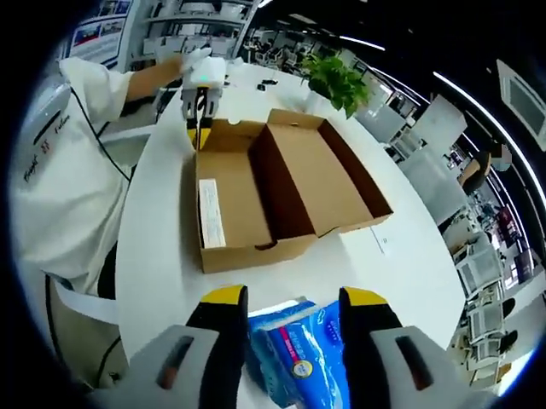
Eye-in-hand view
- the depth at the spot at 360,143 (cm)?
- 86.0 centimetres
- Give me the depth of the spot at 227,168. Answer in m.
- 0.378 metres
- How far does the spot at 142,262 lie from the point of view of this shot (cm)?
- 20.1 centimetres
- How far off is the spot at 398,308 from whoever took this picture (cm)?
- 32.8 centimetres
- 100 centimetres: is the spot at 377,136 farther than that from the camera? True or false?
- True
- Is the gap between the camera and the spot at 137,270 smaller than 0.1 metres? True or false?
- False
